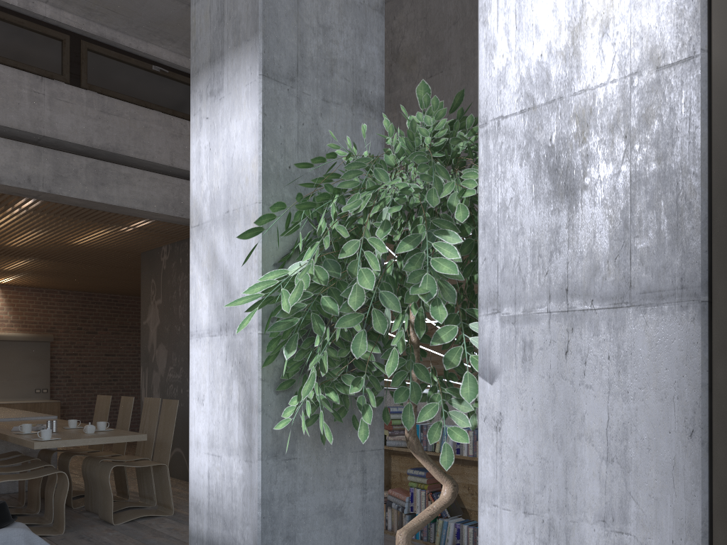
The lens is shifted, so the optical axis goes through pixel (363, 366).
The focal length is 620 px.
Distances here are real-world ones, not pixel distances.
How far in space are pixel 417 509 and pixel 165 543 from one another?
2.20 meters

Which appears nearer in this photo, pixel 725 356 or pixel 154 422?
pixel 725 356

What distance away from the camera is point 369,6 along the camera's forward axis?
6.68ft

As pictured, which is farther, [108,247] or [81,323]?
[81,323]

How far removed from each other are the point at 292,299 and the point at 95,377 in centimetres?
1416

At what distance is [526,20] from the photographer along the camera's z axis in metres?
1.12

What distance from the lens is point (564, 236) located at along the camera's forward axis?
42.0 inches

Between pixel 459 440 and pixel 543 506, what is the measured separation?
25 cm

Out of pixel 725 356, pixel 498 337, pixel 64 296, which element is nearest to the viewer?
pixel 725 356

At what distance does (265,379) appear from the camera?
175 centimetres

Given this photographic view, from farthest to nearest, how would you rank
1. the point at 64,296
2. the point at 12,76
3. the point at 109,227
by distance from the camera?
the point at 64,296, the point at 109,227, the point at 12,76

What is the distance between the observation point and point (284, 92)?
5.90 feet

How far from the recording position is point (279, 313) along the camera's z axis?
4.77 feet

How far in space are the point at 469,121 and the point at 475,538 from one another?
4.10 m

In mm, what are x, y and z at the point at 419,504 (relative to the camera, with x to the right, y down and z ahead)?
(487, 1205, 5437)

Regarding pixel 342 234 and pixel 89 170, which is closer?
pixel 342 234

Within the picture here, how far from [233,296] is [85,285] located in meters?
12.5

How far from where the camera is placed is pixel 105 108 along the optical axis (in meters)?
6.56

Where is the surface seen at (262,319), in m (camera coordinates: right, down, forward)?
(-0.28, -0.13, 1.74)

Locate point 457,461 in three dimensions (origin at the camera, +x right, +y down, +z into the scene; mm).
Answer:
(827, 839, 5473)

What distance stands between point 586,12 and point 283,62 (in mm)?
1009

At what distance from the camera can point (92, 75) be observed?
6.58 meters

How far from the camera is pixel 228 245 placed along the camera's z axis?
185 centimetres
